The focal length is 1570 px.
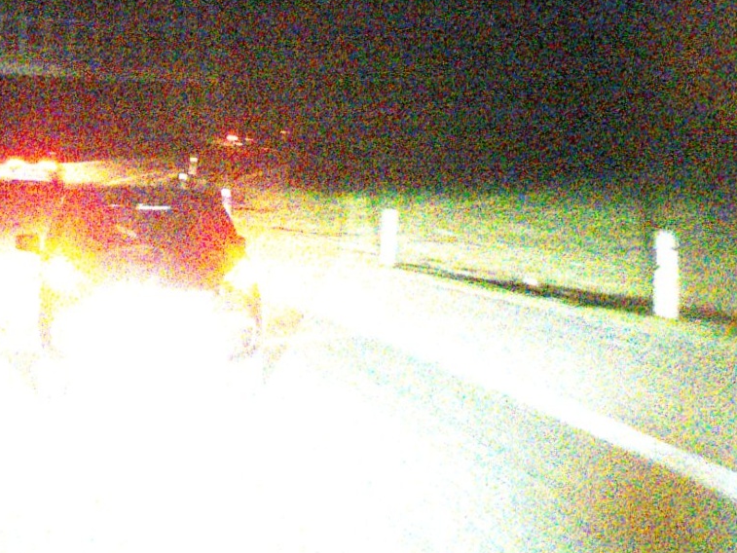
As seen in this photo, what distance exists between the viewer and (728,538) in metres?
7.03

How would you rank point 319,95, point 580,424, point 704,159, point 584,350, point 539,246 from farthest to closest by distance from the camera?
point 319,95 > point 704,159 > point 539,246 > point 584,350 > point 580,424

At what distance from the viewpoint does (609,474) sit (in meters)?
8.49

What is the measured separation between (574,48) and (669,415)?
134 feet

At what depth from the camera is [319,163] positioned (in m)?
54.0

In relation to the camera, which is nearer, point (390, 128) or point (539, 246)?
point (539, 246)

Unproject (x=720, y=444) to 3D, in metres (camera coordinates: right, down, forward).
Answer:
(2.06, 0.93, 9.46)

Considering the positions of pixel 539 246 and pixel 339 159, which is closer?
pixel 539 246

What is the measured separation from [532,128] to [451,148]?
282 cm

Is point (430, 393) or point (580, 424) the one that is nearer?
point (580, 424)

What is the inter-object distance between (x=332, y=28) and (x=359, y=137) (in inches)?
163

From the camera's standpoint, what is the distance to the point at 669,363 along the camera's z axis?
1389cm

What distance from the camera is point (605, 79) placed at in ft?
155

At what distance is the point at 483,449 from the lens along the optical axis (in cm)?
928

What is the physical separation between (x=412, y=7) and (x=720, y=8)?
9.65 m

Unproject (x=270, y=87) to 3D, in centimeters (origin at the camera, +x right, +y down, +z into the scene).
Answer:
(-357, -659, 5704)

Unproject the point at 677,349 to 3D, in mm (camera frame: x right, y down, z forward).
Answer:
(2938, 648, 15341)

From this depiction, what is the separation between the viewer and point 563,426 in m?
10.2

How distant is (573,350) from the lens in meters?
14.8

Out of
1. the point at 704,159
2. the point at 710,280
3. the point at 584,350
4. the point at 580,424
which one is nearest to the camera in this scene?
the point at 580,424

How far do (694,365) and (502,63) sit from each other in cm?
3438

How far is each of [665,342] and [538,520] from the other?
8.90 meters

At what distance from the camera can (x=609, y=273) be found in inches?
1138
